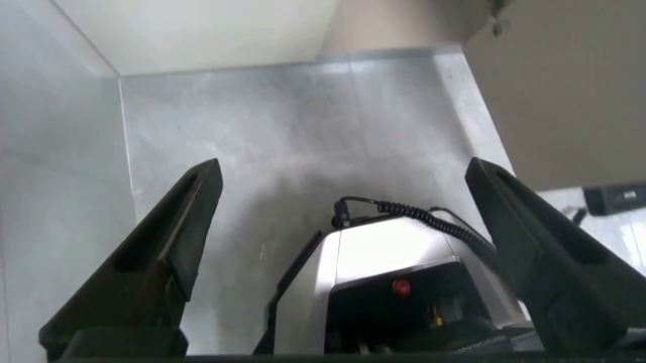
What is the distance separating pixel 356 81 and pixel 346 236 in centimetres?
45.3

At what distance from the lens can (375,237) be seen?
1.832 feet

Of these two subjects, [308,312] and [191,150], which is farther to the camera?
[191,150]

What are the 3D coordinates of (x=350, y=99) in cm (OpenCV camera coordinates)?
(7.7, -21.7, 82.8)

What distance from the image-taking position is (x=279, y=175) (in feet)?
2.539

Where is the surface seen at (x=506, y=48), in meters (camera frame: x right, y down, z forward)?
(0.391, -0.287, 0.684)

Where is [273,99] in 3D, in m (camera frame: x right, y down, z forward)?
(-0.111, -0.204, 0.781)

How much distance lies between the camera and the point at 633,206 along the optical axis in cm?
92.5

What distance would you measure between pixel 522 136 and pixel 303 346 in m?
0.625

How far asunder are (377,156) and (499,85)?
31.4 cm

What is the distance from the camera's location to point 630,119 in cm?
51.3

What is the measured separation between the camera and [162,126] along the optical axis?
72.0 centimetres

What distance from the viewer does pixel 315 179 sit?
2.598 ft

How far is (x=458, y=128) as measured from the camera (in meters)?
0.893

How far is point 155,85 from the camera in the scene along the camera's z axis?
0.719m

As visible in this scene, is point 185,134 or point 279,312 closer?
point 279,312

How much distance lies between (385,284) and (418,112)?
1.652 ft

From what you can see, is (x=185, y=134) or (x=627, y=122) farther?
(x=185, y=134)

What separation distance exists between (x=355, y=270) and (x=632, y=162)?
0.483 m

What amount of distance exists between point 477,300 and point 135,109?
77.9 cm

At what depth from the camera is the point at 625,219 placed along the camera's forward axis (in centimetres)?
97.0
